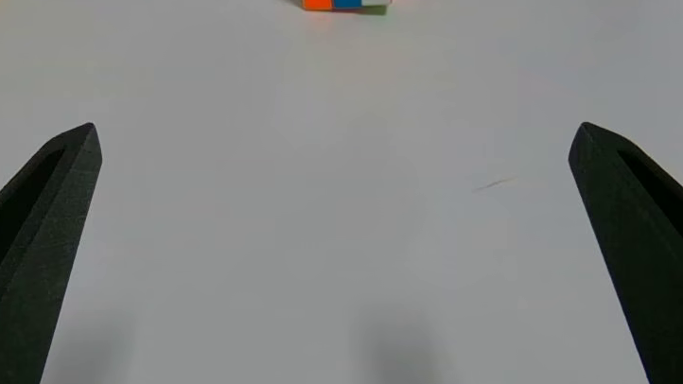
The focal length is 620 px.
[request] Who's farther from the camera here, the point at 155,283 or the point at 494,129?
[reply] The point at 494,129.
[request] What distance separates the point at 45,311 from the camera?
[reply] 8.8 cm.
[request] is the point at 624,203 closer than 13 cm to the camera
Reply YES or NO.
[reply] YES.
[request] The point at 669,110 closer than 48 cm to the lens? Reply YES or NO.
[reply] YES.
